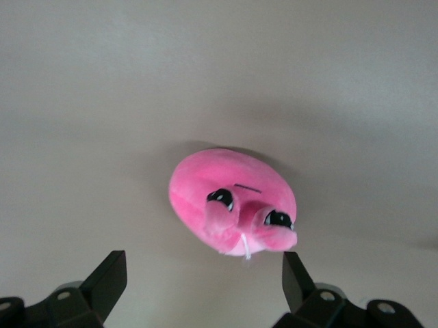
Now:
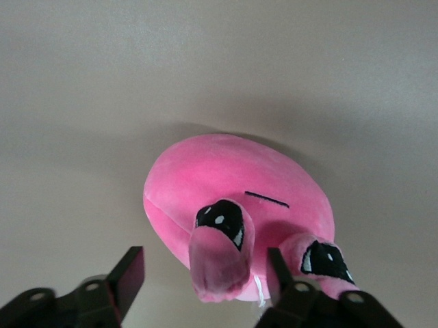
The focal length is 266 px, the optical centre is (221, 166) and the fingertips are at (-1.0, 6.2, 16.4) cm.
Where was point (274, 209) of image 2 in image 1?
[252, 194]
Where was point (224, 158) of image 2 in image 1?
[222, 164]
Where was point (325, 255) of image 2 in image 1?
[279, 217]
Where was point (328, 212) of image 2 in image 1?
[288, 196]
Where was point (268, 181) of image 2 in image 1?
[249, 177]
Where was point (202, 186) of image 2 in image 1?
[209, 182]
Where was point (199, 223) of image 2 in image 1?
[208, 200]
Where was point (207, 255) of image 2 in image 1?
[213, 213]
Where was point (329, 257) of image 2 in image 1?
[281, 218]
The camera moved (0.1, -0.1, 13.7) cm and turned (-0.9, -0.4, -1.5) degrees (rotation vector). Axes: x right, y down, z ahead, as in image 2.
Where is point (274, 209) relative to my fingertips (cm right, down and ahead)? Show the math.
Match in image 1: (252, 194)
Lens distortion: small
Without the rotation = (252, 194) rotated by (0.9, 0.4, 1.5) degrees = (253, 191)
Disparity in x = 253 - 274 = -21 px
Pixels from centre = 253 - 221 = 32 px
Depth = (focal length · move right - pixels from centre · move ahead) / disparity = (266 · 0.1 - 32 · 13.7) / (-21) = (26.6 - 438.4) / (-21) = -411.8 / (-21) = 19.6 cm
Right of the camera = (x - centre x) · depth / focal length = (274 - 221) · 19.6 / 266 = 3.9 cm
Down from the camera = (y - centre y) · depth / focal length = (209 - 166) · 19.6 / 266 = 3.2 cm
From the fingertips = (right, down, depth) - fingertips = (3.9, 3.2, 19.6) - (-1.0, 6.2, 16.4) = (4.9, -3.0, 3.2) cm
Is that point where the fingertips would close? no
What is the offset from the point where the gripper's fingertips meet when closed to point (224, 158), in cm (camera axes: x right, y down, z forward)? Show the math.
Match in image 1: (222, 164)
Lens distortion: small
Without the rotation = (222, 164) rotated by (0.9, 0.4, 1.5) degrees = (224, 160)
Disparity in y = 160 - 158 = 2 px, too small to triangulate
Estimated depth ≈ 21.0 cm
Right of the camera = (x - centre x) · depth / focal length = (224 - 221) · 21.0 / 266 = 0.2 cm
Down from the camera = (y - centre y) · depth / focal length = (158 - 166) · 21.0 / 266 = -0.6 cm
From the fingertips = (right, down, depth) - fingertips = (0.2, -0.6, 21.0) - (-1.0, 6.2, 16.4) = (1.2, -6.8, 4.6) cm
Is that point where the fingertips would close? no
